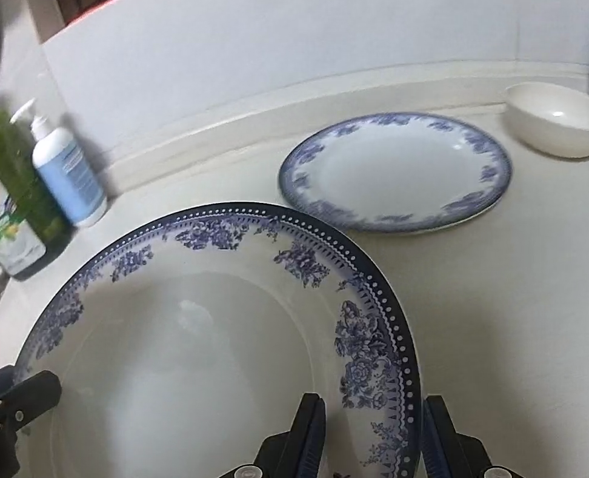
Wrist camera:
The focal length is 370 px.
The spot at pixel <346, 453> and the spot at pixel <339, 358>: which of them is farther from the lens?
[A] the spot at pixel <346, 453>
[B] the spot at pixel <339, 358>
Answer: B
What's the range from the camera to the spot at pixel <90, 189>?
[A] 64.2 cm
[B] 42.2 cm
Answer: B
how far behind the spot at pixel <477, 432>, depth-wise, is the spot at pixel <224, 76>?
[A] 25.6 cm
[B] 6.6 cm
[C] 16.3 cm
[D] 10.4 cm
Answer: A
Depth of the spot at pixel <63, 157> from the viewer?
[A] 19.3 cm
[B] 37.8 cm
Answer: B
